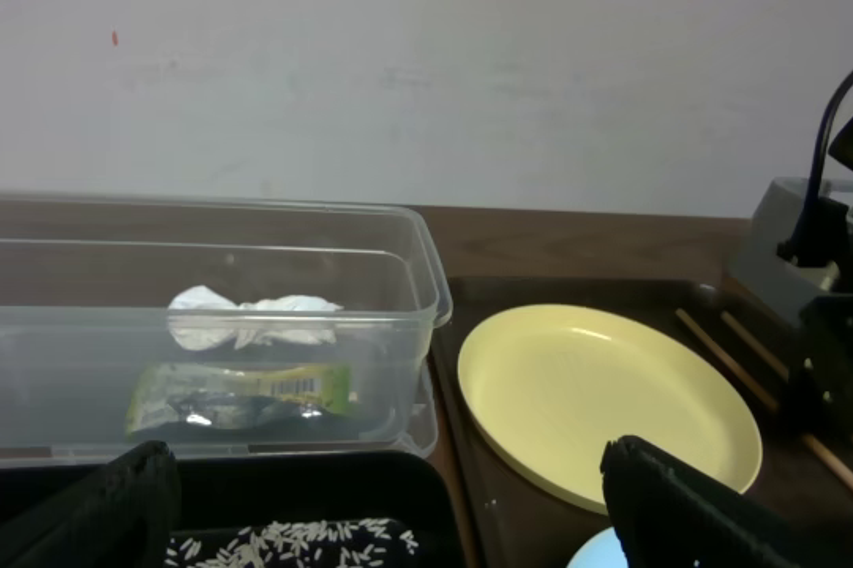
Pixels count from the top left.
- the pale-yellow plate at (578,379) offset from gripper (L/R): 13.4 cm to the right
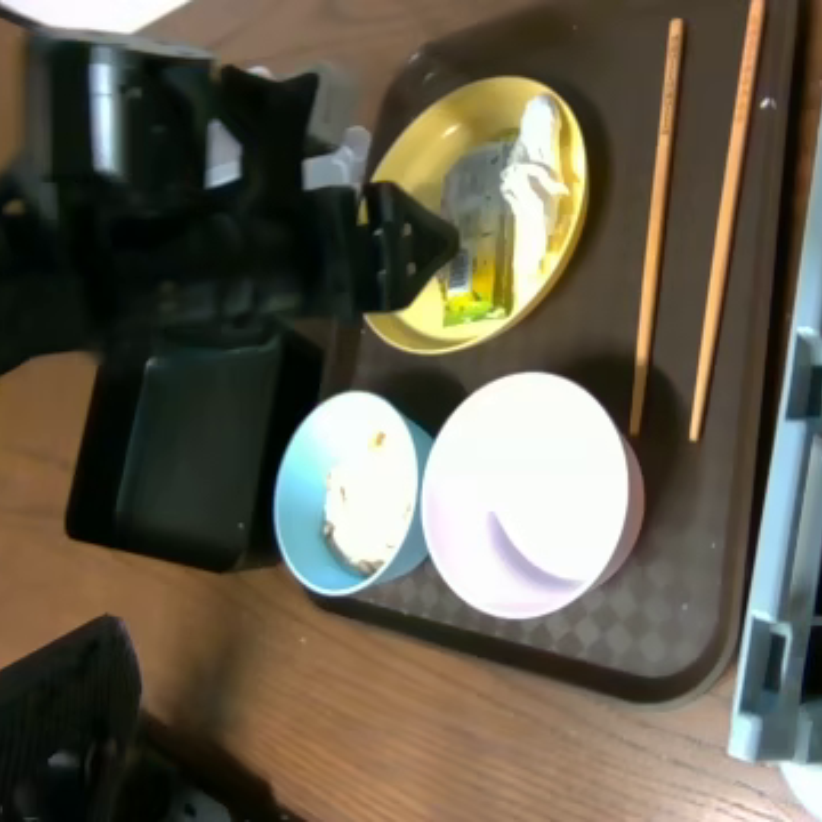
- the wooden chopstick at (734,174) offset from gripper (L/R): 13.1 cm to the right
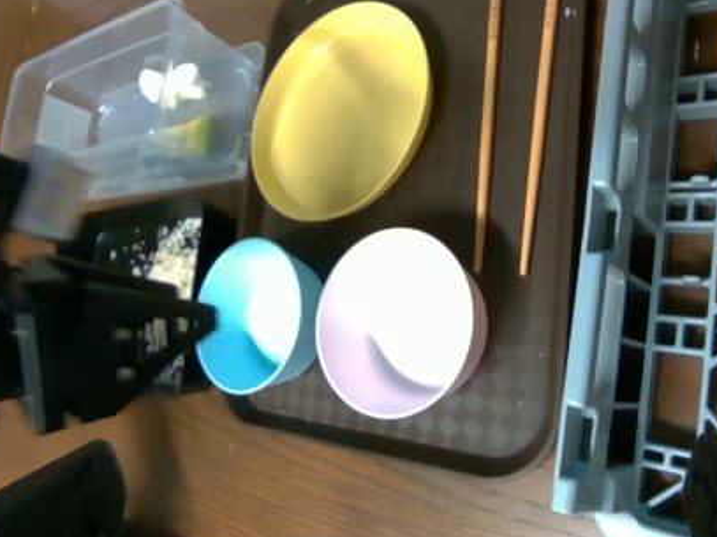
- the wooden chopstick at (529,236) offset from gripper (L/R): 8.4 cm to the right
